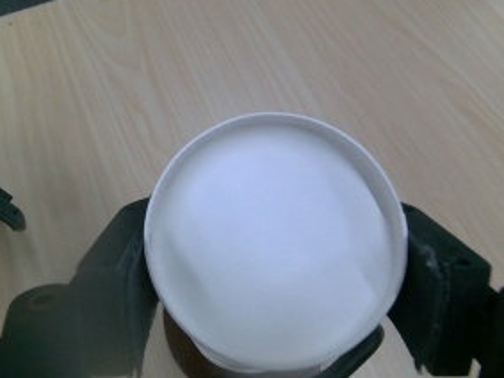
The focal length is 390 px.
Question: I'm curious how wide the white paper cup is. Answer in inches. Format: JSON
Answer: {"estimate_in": 2.1}

